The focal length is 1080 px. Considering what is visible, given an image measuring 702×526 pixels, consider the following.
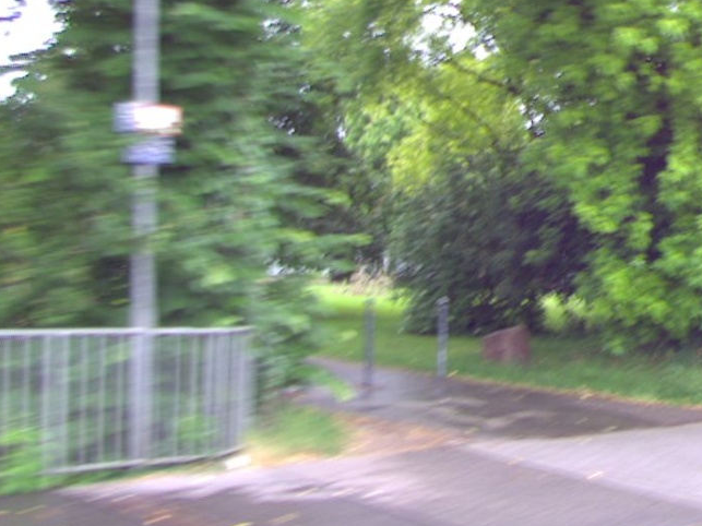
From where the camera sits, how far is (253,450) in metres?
8.28

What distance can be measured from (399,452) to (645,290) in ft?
20.5

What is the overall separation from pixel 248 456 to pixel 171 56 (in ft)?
9.81

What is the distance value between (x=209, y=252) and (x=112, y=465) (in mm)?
1763

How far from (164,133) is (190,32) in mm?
799

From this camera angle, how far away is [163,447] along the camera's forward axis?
25.7 ft

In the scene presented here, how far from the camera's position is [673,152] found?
40.6 ft

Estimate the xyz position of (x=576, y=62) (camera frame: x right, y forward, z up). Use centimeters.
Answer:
(270, 1271, 229)

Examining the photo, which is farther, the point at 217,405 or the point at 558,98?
the point at 558,98

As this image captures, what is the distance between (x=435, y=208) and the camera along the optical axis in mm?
22649

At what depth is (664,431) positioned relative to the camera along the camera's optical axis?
402 inches

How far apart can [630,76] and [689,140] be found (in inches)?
43.1

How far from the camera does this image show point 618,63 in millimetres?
13252

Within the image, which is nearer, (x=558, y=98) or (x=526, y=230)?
(x=558, y=98)

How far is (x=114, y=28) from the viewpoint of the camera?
8482mm

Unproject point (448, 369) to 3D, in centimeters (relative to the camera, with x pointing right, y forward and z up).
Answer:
(136, 1497, -143)

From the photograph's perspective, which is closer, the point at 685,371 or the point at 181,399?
the point at 181,399

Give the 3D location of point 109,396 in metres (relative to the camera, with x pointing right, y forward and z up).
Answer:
(-1.61, 7.63, -0.88)

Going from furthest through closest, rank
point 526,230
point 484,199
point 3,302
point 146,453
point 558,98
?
point 484,199 > point 526,230 > point 558,98 > point 3,302 > point 146,453

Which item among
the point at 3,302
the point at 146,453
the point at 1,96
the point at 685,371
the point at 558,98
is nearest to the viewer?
the point at 146,453

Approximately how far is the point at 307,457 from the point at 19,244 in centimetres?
262

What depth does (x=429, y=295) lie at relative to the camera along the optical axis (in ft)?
71.3

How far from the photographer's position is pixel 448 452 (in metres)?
8.77
